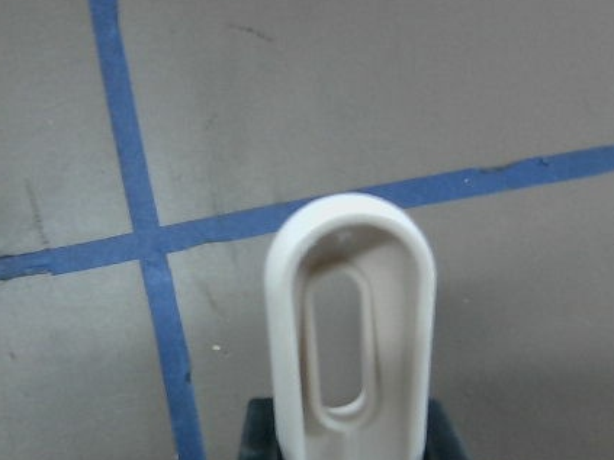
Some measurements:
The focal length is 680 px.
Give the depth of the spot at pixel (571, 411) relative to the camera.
23.5 centimetres
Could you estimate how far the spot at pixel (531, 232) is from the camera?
24.2 centimetres
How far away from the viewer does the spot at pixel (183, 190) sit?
24.7 centimetres
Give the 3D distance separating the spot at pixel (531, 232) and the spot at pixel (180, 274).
12.6 centimetres
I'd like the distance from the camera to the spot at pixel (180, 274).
24.4 centimetres
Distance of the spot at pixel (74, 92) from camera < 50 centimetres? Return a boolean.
True
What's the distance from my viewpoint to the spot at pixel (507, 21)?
25.0 centimetres
